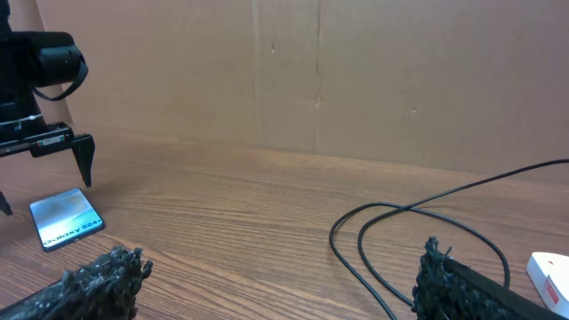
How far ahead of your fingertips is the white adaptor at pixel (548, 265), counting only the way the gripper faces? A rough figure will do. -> 6 in
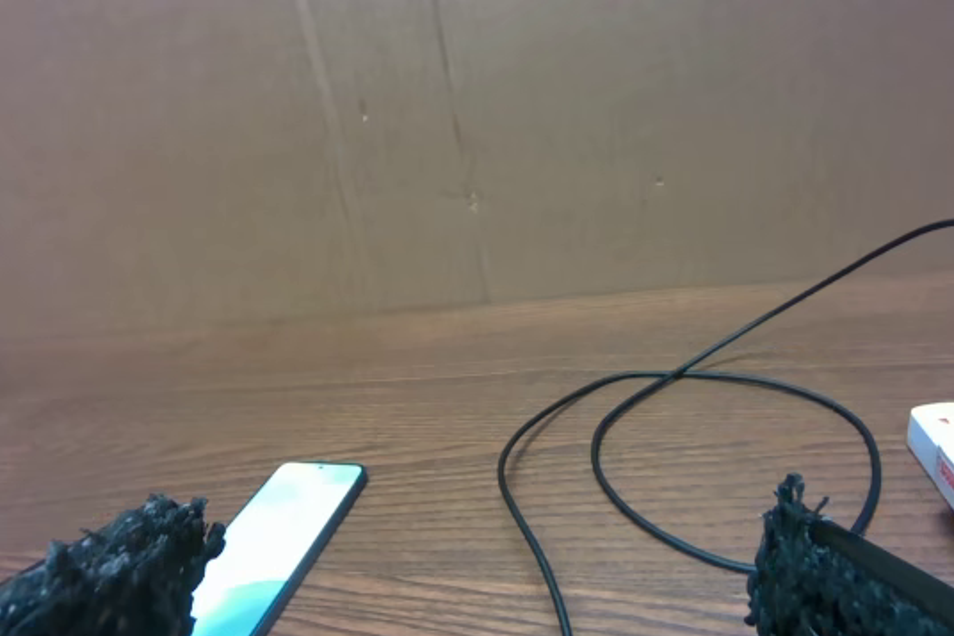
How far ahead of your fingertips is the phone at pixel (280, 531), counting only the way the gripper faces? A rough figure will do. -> 8 in
